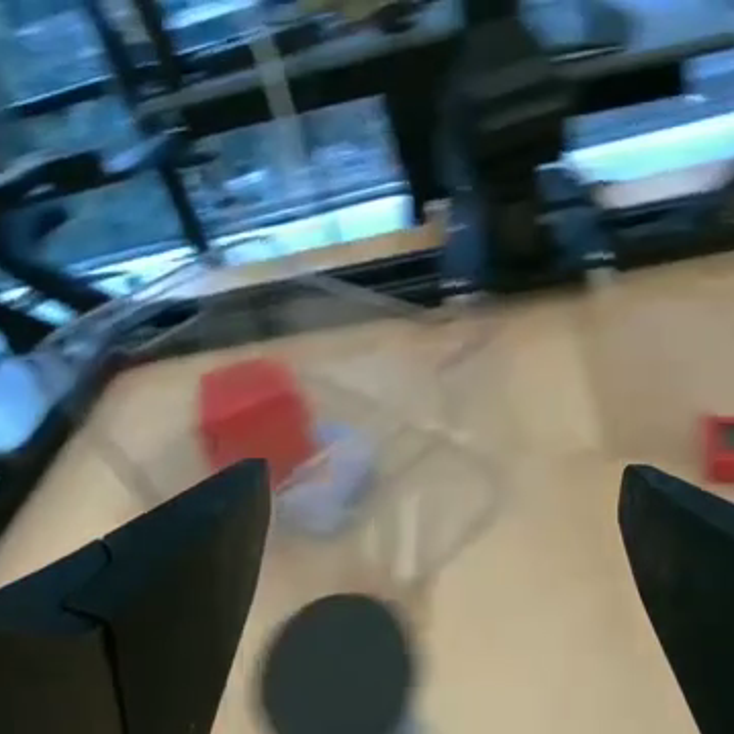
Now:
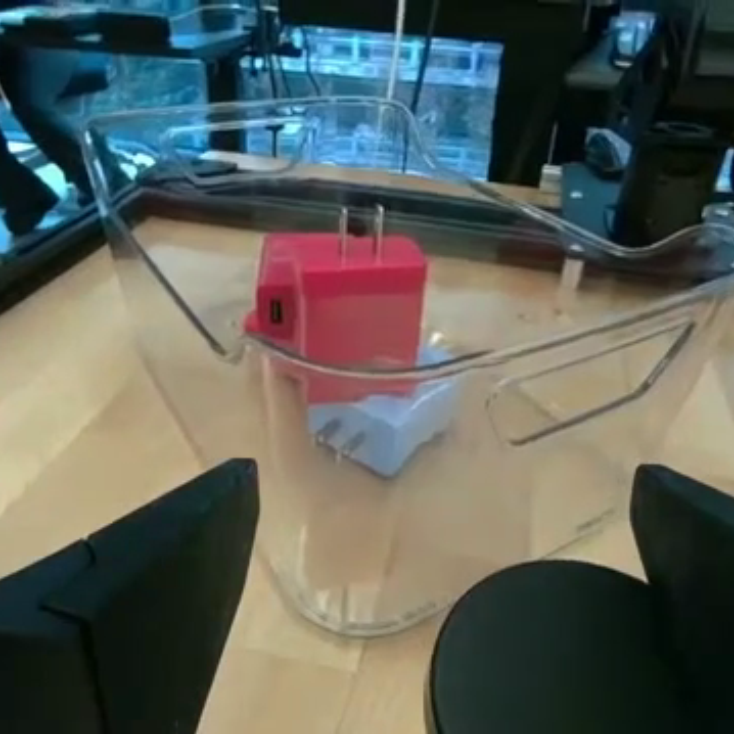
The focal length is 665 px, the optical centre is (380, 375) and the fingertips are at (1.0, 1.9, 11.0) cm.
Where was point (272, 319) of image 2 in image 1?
[213, 450]
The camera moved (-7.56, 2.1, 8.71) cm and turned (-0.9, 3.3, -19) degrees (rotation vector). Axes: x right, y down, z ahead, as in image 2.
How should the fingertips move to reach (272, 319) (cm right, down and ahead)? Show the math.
In image 1: (213, 450)
Lens distortion: small
Corrected for the turn = (213, 450) rotated by (0.9, -3.3, 19) degrees = (159, 375)
Parallax in x = 159 − 272 = -113 px
Pixels from centre = 159 − 380 = -221 px
Depth = (focal length × move right − pixels from centre × move ahead) ÷ parallax = (665 × (-7.56) − (-221) × 8.71) ÷ (-113) = (-5027.4 − (-1924.91)) ÷ (-113) = -3102.49 ÷ (-113) = 27.5 cm
Right of the camera = (x − centre x) × depth ÷ focal length = (272 − 380) × 27.5 ÷ 665 = -4.5 cm
Down from the camera = (y − centre y) × depth ÷ focal length = (319 − 375) × 27.5 ÷ 665 = -2.3 cm
From the fingertips = (right, down, depth) − fingertips = (-4.5, -2.3, 27.5) − (1.0, 1.9, 11.0) = (-5.5, -4.2, 16.5) cm
Is that point where the fingertips would close? no
